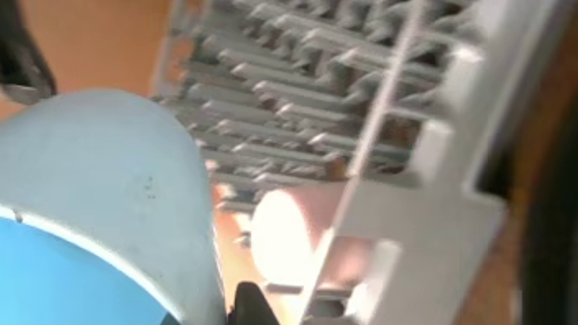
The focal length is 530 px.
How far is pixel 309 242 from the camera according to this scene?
312 millimetres

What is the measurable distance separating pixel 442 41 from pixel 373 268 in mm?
132

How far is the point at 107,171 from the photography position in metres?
0.08

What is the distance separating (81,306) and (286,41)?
0.47m

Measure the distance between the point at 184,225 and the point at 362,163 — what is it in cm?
20.3

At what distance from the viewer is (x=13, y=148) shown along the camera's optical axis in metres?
0.07

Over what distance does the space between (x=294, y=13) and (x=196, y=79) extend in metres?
0.13

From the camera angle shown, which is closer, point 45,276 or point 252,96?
point 45,276

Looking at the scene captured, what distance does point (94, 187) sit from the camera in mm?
70

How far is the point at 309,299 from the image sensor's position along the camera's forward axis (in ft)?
0.99

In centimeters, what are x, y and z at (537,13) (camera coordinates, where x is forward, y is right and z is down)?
(26.9, 12.0, -7.3)

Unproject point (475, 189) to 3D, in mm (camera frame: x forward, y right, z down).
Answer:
(307, 100, 14)

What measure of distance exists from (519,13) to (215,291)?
240 millimetres

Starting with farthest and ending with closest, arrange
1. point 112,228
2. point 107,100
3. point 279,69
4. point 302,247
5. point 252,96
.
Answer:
point 252,96 > point 279,69 > point 302,247 > point 107,100 > point 112,228

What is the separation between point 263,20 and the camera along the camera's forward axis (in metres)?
0.62

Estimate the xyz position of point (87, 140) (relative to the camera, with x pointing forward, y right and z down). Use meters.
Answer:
(0.083, -0.033, -0.004)

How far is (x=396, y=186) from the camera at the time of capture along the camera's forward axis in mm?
288

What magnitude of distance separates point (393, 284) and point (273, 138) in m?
0.22

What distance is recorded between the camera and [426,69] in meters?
0.28

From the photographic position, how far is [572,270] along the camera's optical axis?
281 mm

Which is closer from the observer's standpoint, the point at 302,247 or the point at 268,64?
the point at 302,247

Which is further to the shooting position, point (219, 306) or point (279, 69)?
point (279, 69)

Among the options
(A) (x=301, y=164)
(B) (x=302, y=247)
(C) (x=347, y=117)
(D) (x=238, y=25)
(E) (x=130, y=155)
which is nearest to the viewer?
(E) (x=130, y=155)
